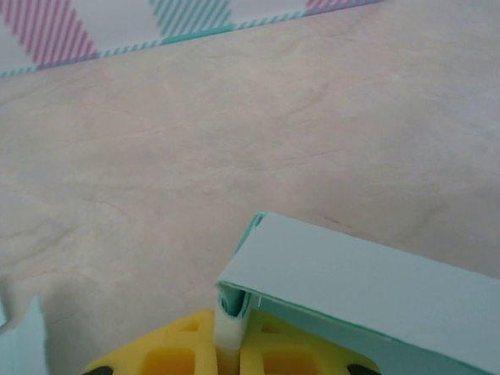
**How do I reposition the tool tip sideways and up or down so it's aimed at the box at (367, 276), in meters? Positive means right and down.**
+0.028, -0.029

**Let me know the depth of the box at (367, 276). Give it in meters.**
0.068

